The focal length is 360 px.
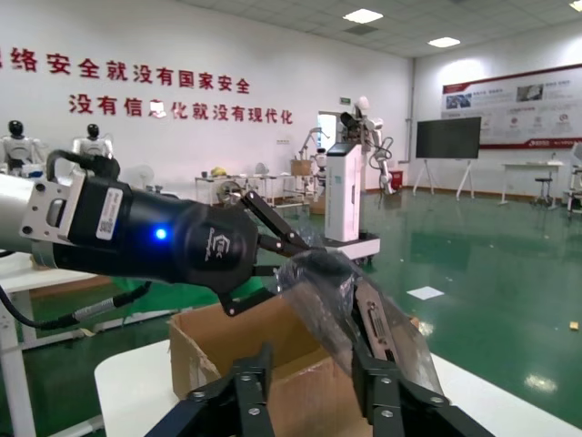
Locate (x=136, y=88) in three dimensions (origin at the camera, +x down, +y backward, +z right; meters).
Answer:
(-2.083, -5.584, -2.463)

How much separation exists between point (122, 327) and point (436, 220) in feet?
15.963

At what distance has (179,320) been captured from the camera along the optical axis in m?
0.581

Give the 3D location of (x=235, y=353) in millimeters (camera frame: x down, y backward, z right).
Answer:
(238, -637, -104)

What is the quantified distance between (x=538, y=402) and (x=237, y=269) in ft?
6.369

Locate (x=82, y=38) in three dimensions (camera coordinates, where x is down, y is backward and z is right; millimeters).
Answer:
(-2655, -5137, -3072)

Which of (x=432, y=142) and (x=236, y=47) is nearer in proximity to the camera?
(x=236, y=47)

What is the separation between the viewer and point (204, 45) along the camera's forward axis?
19.640ft

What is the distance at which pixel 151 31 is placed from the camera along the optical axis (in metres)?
5.560

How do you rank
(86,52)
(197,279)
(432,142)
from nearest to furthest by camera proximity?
(197,279) → (86,52) → (432,142)

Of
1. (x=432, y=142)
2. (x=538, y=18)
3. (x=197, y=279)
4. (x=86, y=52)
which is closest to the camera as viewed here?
(x=197, y=279)

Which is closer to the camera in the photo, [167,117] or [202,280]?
[202,280]

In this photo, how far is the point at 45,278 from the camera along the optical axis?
1274 mm

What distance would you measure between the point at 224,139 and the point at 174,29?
6.244ft

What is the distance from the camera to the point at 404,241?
4.491 metres

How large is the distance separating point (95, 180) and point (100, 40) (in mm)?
6322

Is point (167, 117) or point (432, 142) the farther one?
point (432, 142)

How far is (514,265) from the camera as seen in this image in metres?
3.581

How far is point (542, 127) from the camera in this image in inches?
250.22

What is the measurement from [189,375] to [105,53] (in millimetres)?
6134

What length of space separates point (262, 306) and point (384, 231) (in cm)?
453.4

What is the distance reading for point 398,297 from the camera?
2.811 meters

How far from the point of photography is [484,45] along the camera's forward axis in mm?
6981
